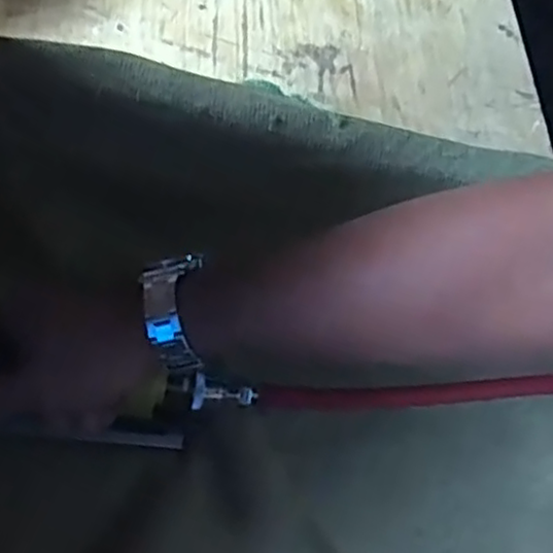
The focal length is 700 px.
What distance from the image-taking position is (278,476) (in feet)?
1.610

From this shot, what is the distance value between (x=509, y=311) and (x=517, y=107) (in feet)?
1.309

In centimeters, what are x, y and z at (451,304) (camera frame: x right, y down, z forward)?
(8.5, 1.3, 34.4)

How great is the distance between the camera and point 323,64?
0.686 meters

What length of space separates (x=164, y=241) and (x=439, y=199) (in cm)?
23.8

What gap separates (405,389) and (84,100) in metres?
0.277

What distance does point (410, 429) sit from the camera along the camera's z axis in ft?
1.652

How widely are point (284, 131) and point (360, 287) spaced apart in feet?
0.491

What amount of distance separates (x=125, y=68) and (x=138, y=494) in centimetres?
28.2

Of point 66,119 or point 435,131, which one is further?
point 435,131

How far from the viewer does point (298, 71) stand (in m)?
0.681

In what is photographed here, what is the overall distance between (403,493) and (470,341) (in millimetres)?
185

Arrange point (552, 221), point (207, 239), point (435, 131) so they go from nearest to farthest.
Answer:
point (552, 221)
point (207, 239)
point (435, 131)

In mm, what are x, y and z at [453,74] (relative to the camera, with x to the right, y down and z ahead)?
(177, -202, 688)

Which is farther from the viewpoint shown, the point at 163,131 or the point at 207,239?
the point at 207,239

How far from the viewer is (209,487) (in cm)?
48.6

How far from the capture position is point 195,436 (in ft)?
1.611

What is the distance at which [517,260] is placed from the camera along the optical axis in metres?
0.332

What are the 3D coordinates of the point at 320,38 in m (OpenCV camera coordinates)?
(0.045, -0.243, 0.700)

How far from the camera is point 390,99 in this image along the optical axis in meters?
0.676

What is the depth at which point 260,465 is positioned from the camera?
49.1 centimetres

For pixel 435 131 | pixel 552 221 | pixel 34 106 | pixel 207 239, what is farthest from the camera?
pixel 435 131

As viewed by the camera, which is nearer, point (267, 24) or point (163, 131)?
point (163, 131)
